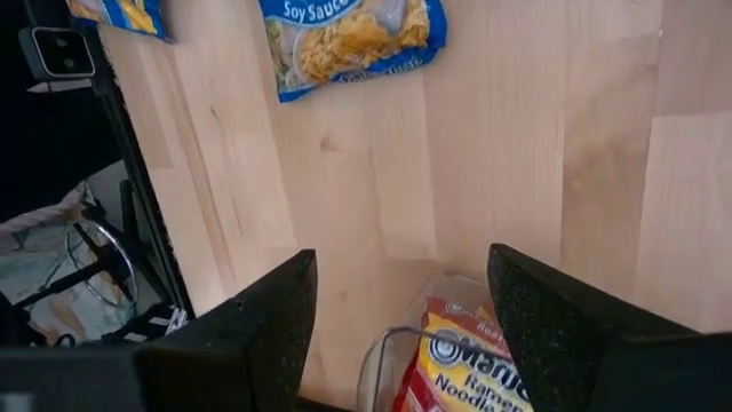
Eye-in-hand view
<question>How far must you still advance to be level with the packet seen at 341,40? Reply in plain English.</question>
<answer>Around 17.7 cm forward.</answer>
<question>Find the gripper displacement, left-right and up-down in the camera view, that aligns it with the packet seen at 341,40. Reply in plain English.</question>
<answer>Just 2.7 cm to the left and 7.2 cm up.</answer>
